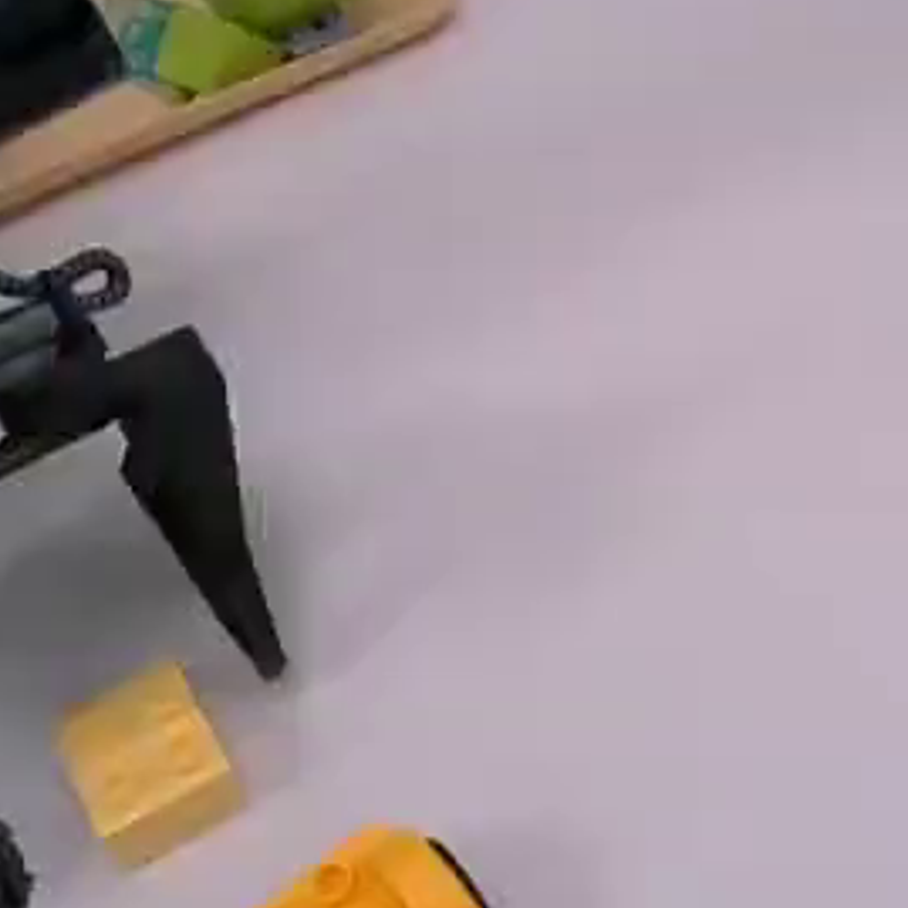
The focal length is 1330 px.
The camera sees the pale-yellow studded block @ 146,764 at a depth of 0.306 m.
The real-world width of the pale-yellow studded block @ 146,764 is close to 0.031 m.
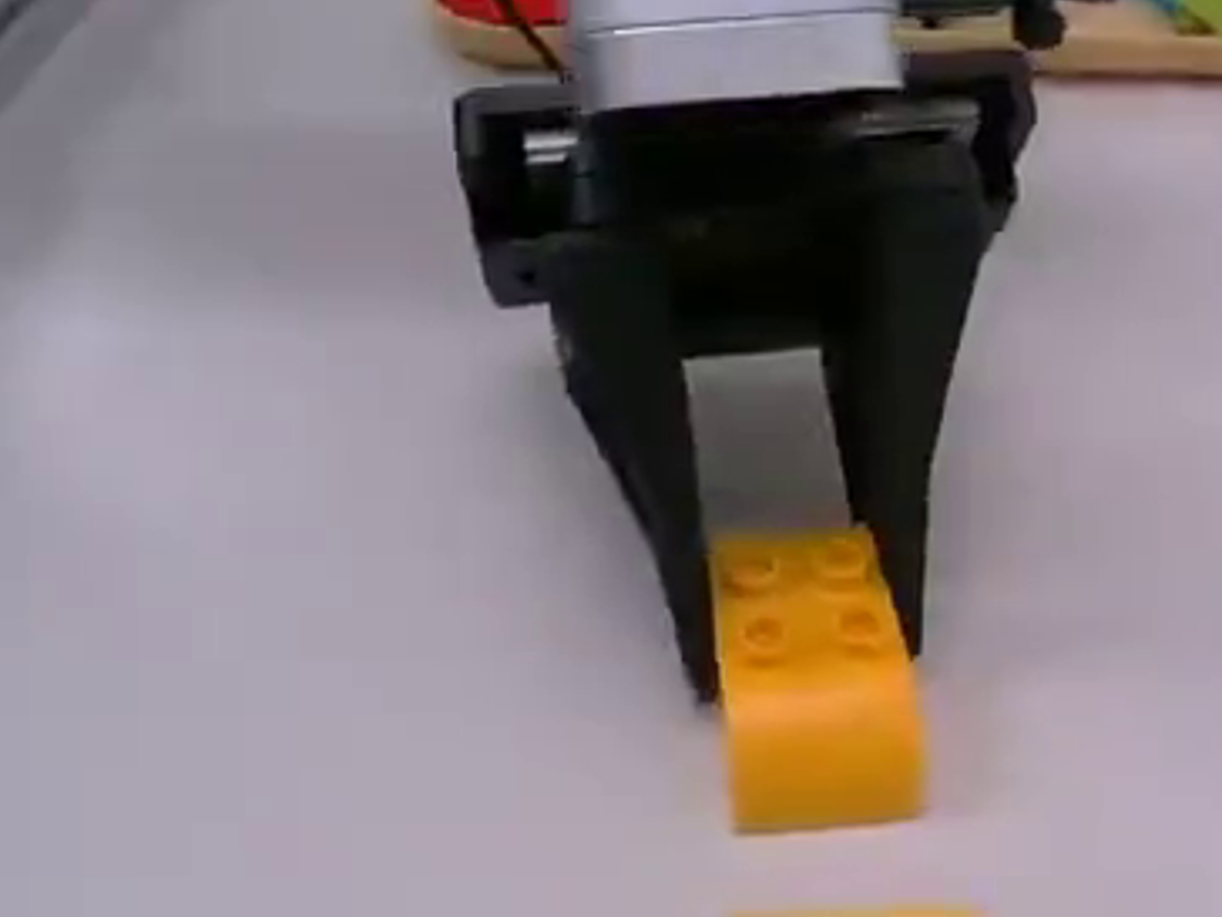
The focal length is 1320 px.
The camera sees the block @ 820,720 at a depth of 0.217 m.
The real-world width of the block @ 820,720 is close to 0.031 m.
